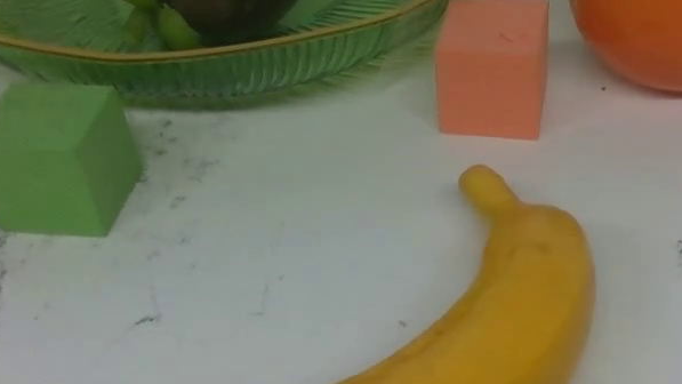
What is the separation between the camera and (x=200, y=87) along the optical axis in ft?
1.20

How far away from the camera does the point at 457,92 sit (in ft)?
1.14

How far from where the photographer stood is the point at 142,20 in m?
0.42

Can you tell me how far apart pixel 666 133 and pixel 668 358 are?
101 mm

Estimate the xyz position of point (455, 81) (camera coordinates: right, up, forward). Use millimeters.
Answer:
(38, 37, 343)

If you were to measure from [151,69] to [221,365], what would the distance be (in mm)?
113

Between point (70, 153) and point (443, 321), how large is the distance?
0.13 meters

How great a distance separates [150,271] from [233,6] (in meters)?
0.11

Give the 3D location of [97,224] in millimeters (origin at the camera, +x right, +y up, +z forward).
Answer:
(-75, -11, 337)

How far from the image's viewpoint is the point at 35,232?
0.34 m

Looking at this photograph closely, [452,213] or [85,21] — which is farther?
[85,21]

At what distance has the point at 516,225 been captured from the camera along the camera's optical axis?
0.904ft

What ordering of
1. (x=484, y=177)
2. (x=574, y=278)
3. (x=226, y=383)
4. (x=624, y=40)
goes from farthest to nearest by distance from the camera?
1. (x=624, y=40)
2. (x=484, y=177)
3. (x=226, y=383)
4. (x=574, y=278)

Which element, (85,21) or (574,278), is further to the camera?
(85,21)

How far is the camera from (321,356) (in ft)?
0.95

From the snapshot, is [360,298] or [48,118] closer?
[360,298]

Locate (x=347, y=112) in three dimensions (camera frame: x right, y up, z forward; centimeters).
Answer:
(0.3, 2.8, 37.6)

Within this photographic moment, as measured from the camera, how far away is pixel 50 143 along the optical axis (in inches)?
12.72

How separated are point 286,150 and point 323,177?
0.070 feet

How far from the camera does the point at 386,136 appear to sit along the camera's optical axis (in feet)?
1.19

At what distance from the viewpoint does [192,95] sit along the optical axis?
369 mm

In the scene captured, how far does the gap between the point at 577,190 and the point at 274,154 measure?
104 mm

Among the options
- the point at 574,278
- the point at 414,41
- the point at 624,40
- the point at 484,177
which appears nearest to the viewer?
the point at 574,278
